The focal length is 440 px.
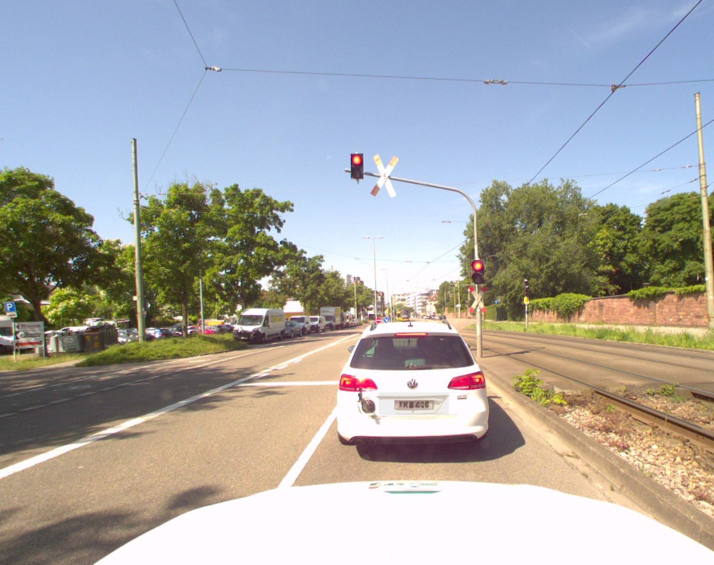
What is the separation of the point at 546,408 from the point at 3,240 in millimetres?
27429

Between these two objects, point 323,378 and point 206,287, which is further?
point 206,287

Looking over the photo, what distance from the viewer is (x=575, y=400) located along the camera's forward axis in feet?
22.9

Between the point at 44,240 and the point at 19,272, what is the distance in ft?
9.56

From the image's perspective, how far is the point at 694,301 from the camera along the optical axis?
20.7 m

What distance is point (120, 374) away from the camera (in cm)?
1514

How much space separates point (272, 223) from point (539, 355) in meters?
27.7

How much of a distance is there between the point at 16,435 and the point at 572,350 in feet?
46.7

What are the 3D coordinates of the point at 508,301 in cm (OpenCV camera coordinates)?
(1835, 226, 5153)

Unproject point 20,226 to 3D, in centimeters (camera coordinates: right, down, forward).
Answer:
(-1537, -243, 2230)

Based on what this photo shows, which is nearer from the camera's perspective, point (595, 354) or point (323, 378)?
point (323, 378)

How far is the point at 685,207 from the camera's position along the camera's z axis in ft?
231

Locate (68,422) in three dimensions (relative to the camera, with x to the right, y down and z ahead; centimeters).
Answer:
(-448, 219, 729)

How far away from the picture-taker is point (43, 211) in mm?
23645

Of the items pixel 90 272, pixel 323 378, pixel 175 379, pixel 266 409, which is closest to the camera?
pixel 266 409

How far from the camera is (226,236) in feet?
109

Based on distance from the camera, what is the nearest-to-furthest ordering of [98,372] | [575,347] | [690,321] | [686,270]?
1. [575,347]
2. [98,372]
3. [690,321]
4. [686,270]

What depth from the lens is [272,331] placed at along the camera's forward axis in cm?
3295

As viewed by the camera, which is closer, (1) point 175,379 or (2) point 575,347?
(1) point 175,379

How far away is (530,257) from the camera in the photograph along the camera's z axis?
169 ft

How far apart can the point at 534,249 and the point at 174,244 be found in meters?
37.1

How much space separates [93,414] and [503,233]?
51883 mm

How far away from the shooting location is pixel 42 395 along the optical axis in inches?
437
